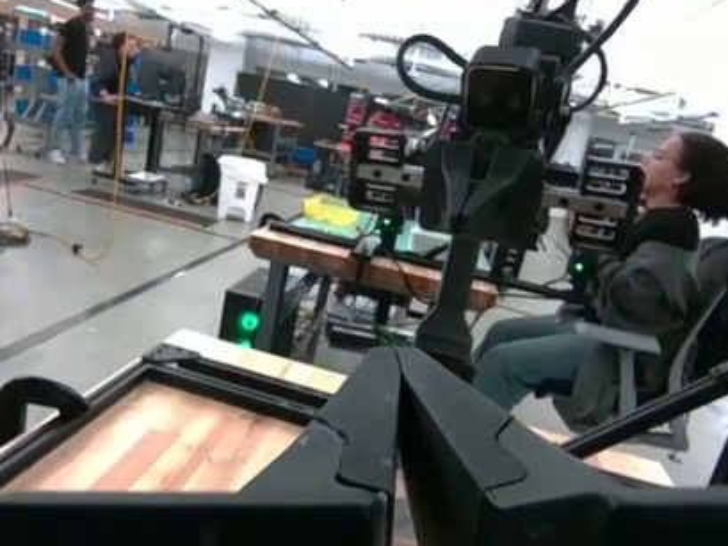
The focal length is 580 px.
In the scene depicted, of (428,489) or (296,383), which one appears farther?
(296,383)

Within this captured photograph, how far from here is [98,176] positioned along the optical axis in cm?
579.3

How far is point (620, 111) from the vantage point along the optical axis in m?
4.863

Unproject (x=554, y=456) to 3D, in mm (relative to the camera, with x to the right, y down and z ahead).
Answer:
(21, 21, 65)

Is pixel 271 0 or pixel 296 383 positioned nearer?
pixel 296 383

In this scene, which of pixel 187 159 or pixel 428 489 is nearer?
pixel 428 489

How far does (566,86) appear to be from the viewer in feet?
1.222

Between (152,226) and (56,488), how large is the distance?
4.817 metres

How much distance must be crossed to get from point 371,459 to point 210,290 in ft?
12.812

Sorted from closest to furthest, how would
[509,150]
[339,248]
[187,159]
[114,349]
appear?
[509,150]
[339,248]
[114,349]
[187,159]

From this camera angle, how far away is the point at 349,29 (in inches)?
206.55

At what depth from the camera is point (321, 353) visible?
9.381 feet

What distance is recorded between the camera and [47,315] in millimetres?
2965

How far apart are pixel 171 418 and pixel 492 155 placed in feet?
1.689

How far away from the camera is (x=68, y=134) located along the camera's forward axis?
557.7 centimetres

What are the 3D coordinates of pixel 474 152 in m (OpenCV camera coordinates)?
(0.069, -0.076, 0.366)

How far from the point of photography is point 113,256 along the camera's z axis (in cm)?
404.4

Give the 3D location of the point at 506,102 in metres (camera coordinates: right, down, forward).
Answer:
(0.088, -0.107, 0.362)

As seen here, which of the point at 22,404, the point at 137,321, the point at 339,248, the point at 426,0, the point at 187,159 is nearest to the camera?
the point at 22,404

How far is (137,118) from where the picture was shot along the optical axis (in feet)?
18.878

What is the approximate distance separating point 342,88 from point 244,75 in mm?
983

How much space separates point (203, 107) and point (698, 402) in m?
5.742

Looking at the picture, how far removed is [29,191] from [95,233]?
121.9cm
